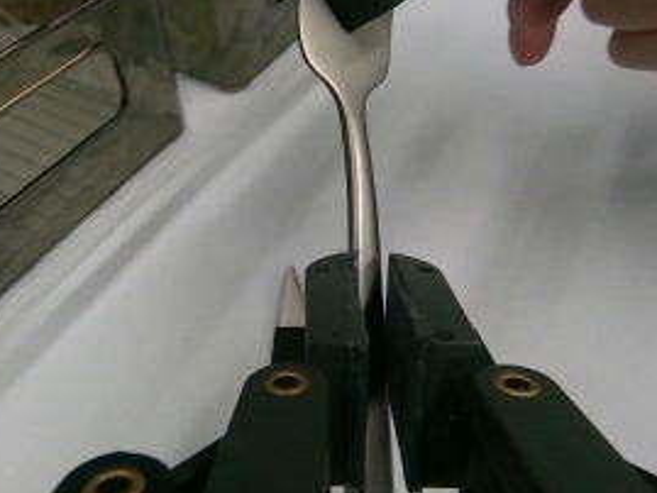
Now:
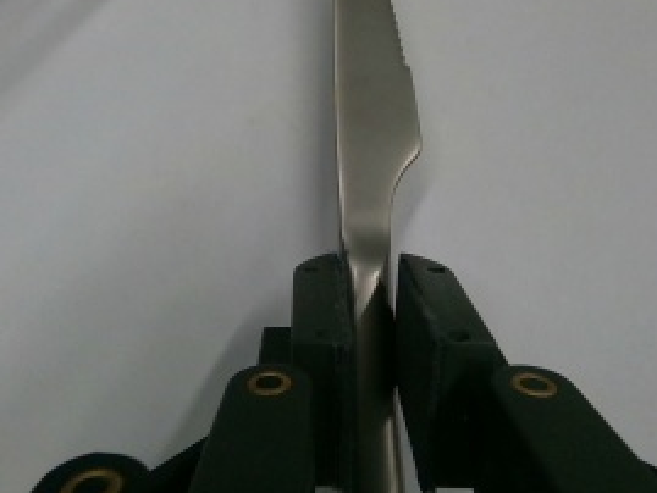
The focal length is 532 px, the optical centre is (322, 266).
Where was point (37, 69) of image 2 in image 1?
out of view
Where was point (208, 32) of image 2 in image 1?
[146, 371]
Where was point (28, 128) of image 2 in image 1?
out of view
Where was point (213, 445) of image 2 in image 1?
on the gripper
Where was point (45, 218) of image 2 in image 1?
out of view
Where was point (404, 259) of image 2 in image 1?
on the gripper
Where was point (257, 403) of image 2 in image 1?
on the gripper
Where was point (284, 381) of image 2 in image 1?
on the gripper
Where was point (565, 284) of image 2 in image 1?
out of view
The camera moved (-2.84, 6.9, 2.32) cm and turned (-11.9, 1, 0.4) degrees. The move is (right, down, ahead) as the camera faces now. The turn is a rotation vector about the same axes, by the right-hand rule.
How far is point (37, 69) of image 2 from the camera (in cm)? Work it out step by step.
Same point in image 1: out of view, so can't triangulate
Depth by eye ≈ 15.2 cm
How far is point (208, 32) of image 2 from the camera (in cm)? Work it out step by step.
Same point in image 1: (146, 371)
Lens distortion: small
With the camera's turn undone = (146, 371) rotated by (11.9, -1, -0.4) degrees = (139, 261)
Shift in y = 261 - 32 = 229 px
Pixels from centre = 261 - 266 = -5 px
Depth = (focal length × move down - pixels from centre × move ahead) / shift = (532 × 6.9 - (-5) × 2.32) / 229 = (3670.8 - (-11.6)) / 229 = 3682.4 / 229 = 16.1 cm
